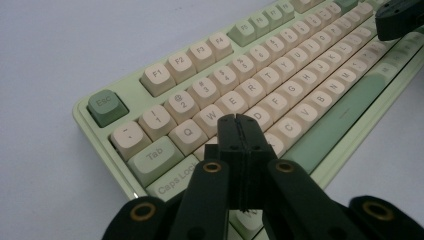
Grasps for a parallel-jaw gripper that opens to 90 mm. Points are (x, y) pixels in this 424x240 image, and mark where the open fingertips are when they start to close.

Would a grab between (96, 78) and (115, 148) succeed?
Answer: No

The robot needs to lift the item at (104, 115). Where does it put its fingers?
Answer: [[77, 127], [133, 93]]

